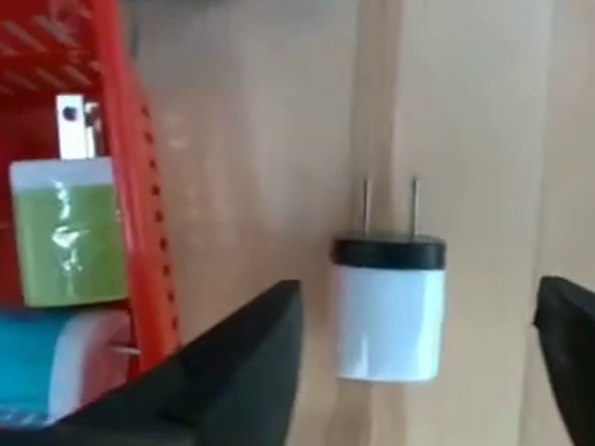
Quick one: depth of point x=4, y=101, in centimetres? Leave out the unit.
17.0
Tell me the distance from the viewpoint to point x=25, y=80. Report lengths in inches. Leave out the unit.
6.2
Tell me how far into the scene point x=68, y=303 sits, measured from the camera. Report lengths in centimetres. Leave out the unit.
14.7
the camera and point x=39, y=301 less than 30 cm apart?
yes
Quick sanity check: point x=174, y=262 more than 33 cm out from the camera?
no
